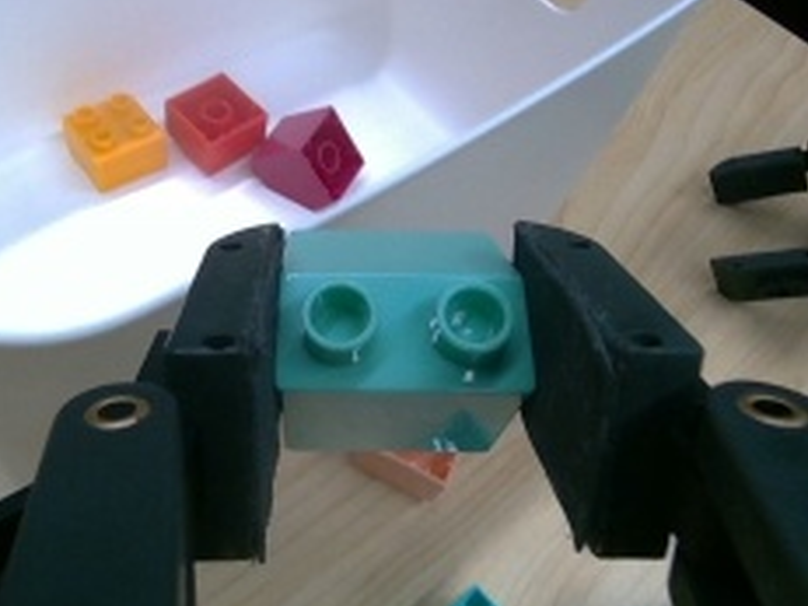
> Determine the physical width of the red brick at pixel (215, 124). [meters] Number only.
0.039
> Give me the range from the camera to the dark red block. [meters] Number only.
0.312
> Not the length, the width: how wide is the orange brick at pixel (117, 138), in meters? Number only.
0.034
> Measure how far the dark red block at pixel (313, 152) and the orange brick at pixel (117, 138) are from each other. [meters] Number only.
0.080
